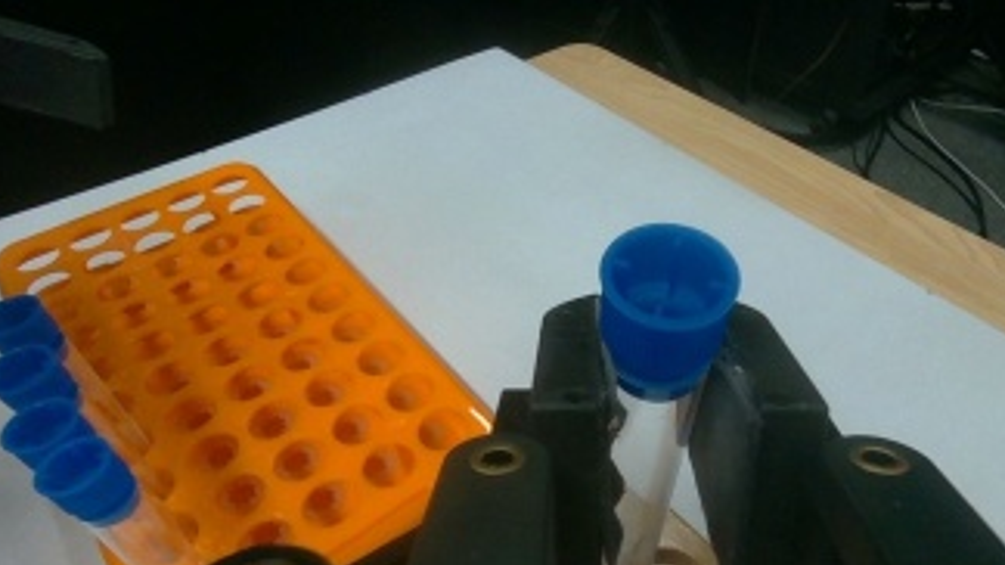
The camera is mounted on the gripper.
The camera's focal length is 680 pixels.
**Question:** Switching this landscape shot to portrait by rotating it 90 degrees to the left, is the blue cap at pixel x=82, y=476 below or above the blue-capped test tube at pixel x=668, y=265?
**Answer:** below

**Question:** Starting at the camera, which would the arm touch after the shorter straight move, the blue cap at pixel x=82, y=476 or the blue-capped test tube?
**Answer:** the blue-capped test tube

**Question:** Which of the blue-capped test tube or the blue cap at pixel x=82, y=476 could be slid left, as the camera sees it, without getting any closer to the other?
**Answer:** the blue cap

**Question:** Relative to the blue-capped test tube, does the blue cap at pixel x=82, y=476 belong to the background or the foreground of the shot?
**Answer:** the background

